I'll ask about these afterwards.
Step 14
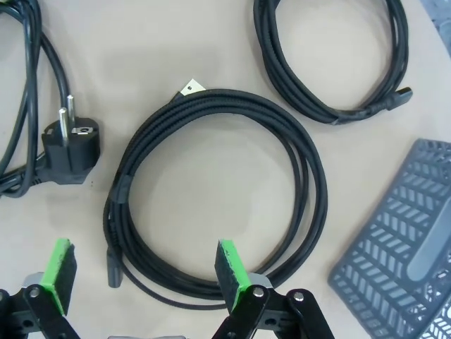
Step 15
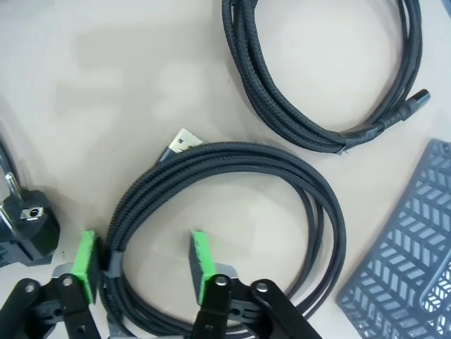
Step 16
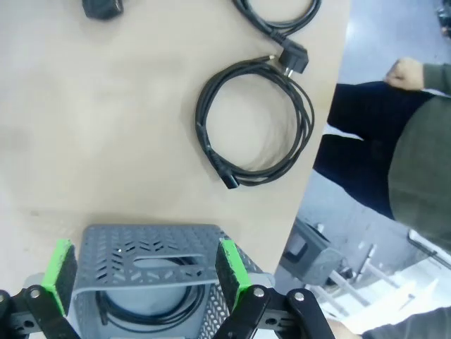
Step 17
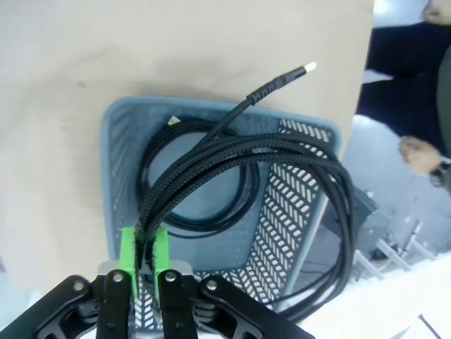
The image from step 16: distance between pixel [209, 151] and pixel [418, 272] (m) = 3.892
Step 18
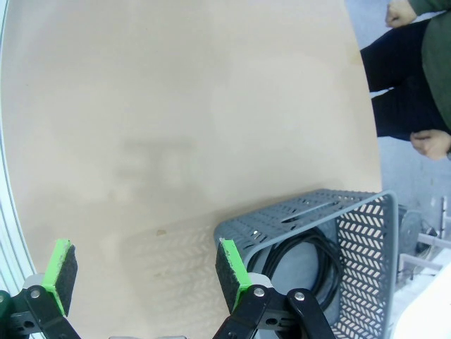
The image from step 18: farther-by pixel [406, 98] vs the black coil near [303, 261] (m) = 0.182
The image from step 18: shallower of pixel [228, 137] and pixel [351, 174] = pixel [228, 137]
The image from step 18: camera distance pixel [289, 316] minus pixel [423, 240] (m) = -1.072
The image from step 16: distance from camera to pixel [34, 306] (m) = 0.067
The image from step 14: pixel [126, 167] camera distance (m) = 0.154
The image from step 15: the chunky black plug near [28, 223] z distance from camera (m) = 0.100
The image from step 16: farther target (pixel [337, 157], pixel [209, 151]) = pixel [337, 157]
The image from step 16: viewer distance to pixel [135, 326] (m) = 0.379
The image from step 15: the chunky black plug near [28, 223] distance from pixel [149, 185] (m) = 0.068
